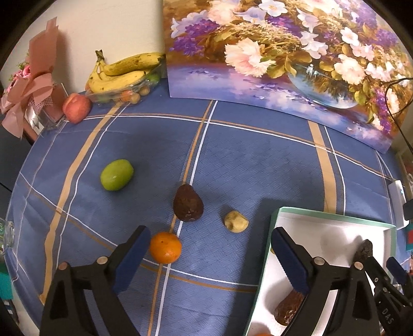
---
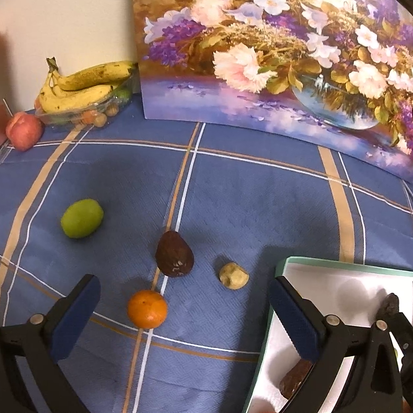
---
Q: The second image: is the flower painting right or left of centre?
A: right
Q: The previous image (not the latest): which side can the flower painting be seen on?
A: right
